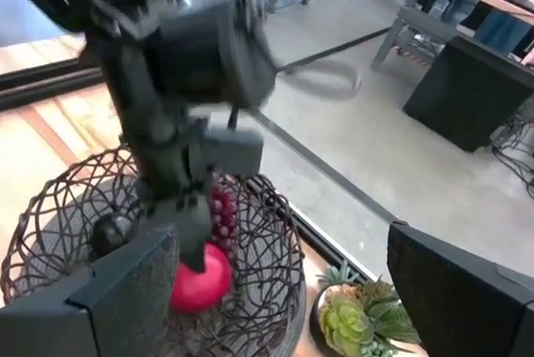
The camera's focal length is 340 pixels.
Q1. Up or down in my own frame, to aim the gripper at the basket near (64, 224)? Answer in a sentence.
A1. You'd move down.

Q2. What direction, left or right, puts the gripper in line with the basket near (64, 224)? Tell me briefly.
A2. Left for the basket near (64, 224).

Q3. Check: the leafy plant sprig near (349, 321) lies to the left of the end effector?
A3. no

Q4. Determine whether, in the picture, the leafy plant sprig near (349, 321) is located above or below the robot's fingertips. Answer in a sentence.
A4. The leafy plant sprig near (349, 321) appears below the robot's fingertips in the picture.

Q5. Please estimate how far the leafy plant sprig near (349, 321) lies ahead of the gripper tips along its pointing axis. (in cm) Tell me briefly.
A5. Approximately 21.2 cm.

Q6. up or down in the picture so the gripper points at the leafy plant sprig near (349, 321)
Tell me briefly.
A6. Looks like down.

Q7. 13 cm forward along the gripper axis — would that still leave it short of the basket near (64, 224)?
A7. yes

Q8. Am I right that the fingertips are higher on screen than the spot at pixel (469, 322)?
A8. Yes.

